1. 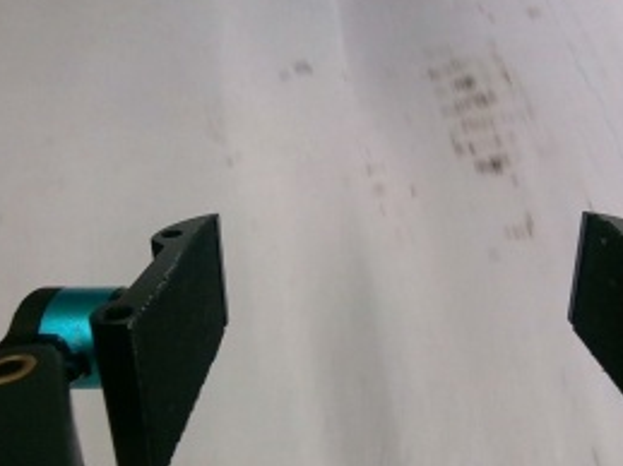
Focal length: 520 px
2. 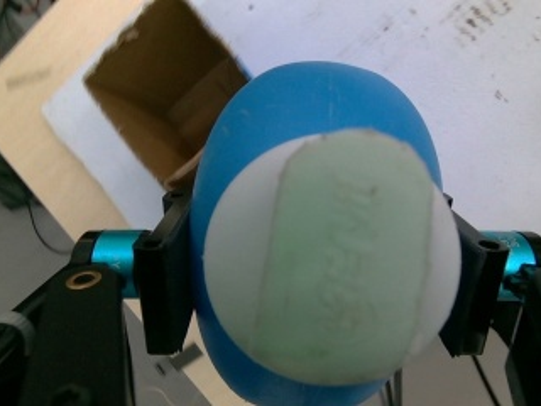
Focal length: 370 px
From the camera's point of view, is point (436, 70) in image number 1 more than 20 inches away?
nope
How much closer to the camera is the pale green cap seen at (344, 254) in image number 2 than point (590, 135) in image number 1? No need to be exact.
7 inches
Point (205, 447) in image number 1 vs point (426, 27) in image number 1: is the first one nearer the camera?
yep
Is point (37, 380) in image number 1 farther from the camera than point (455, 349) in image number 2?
nope
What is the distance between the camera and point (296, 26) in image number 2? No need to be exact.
16 inches
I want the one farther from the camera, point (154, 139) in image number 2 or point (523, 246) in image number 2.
point (154, 139) in image number 2
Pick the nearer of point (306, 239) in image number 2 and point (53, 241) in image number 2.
point (306, 239) in image number 2
